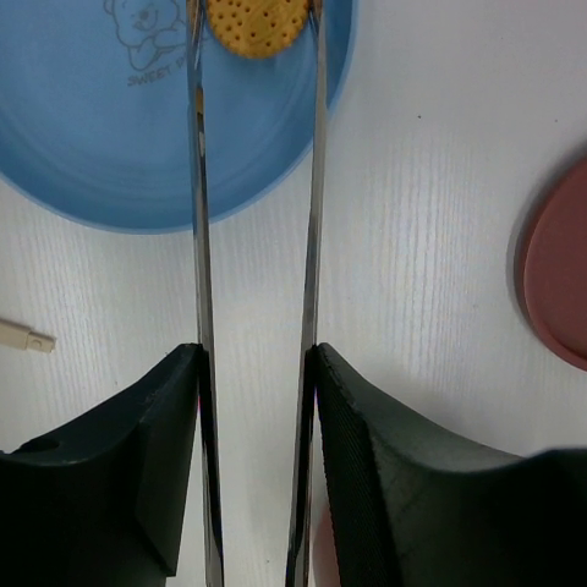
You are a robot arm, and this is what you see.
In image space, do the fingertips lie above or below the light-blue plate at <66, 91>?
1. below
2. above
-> 1.
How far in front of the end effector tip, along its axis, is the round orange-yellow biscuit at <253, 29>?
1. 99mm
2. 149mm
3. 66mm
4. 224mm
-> 2.
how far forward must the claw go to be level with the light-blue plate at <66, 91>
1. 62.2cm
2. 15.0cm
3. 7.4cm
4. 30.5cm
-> 2.
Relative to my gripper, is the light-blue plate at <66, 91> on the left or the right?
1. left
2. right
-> 1.
